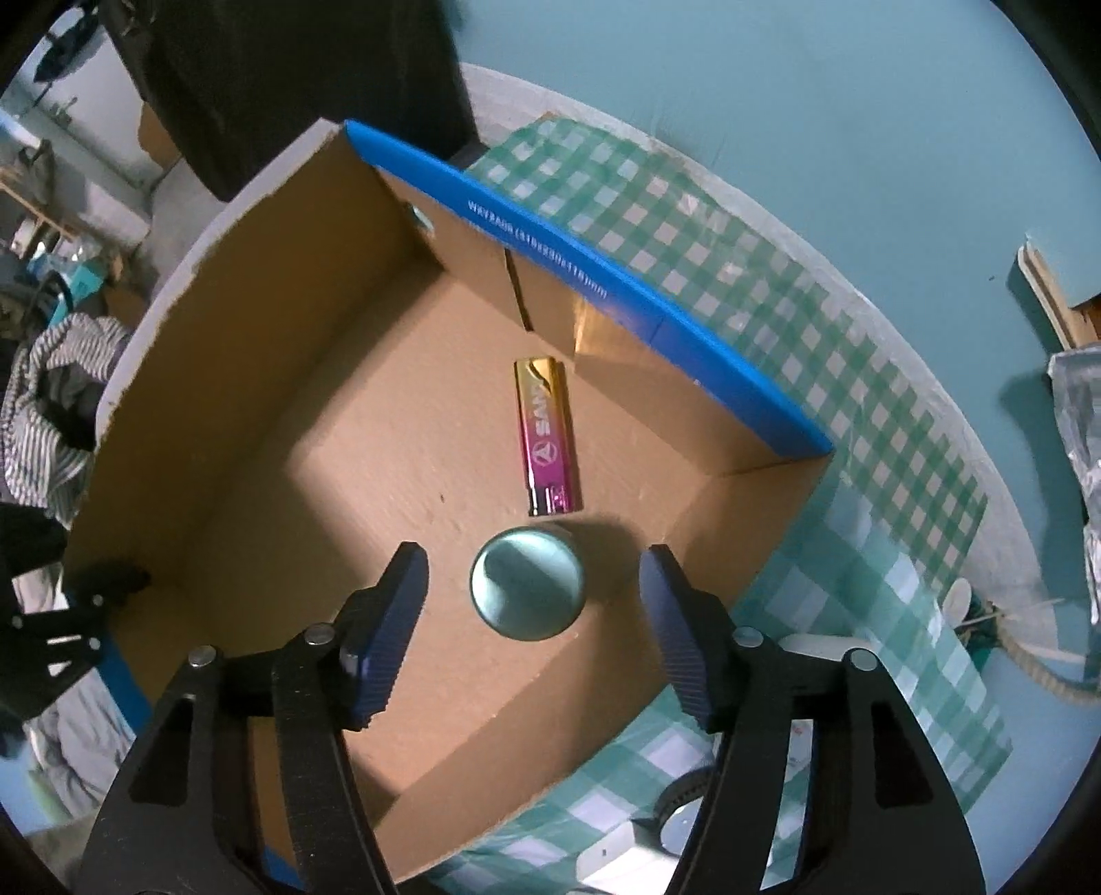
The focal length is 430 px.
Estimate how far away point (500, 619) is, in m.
0.143
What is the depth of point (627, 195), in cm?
60.0
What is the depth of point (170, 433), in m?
0.159
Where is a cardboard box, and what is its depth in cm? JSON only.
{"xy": [228, 386], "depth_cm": 18.2}
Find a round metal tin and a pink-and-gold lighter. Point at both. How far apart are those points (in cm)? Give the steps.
Round metal tin: pixel (528, 584), depth ≈ 14.4 cm
Pink-and-gold lighter: pixel (546, 438), depth ≈ 20.5 cm
Gap across the image ≈ 5.3 cm
Depth gap = 20.5 - 14.4 = 6.1 cm
Distance = √(gap across the image² + depth gap²) = √(5.3² + 6.1²) = 8.1 cm
